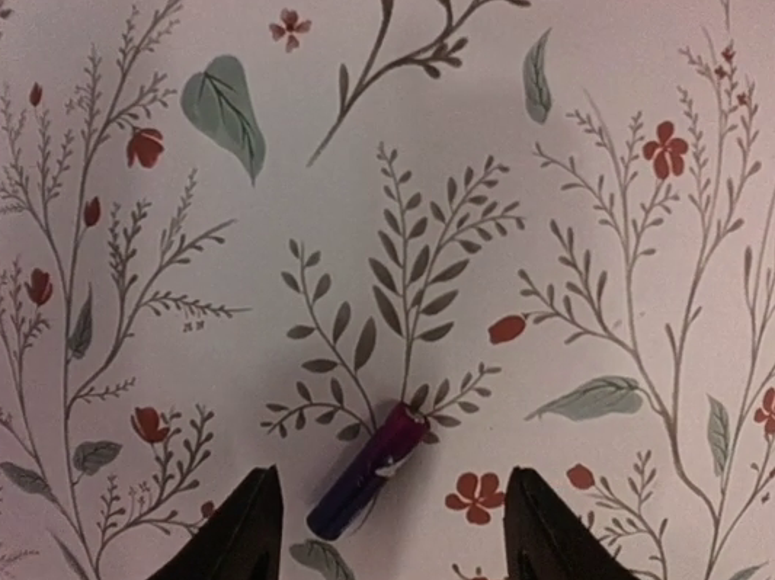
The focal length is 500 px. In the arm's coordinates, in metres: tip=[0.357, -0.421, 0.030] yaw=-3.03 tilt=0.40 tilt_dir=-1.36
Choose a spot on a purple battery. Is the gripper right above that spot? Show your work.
Purple battery: at (386, 451)
Where the gripper would land: (397, 456)
Gap right in the image ≈ -0.003 m
Gap up in the image ≈ 0.001 m
Image right, in the arm's axes = (cos(yaw), sin(yaw)) = (cos(-3.03), sin(-3.03)) = (-0.994, -0.111)
Image up, in the arm's axes = (-sin(yaw), cos(yaw)) = (0.111, -0.994)
Move = gap right × image right + gap up × image up = -0.003 × (-0.994, -0.111) + 0.001 × (0.111, -0.994) = (0.003, -0.001) m
Goal = tip + move = (0.357, -0.421) + (0.003, -0.001) = (0.360, -0.422) m
Distance to move = √(0.003² + (-0.001)²) = 0.003 m
Lined up (within 0.02 m)? 0.003 < 0.02, so yes
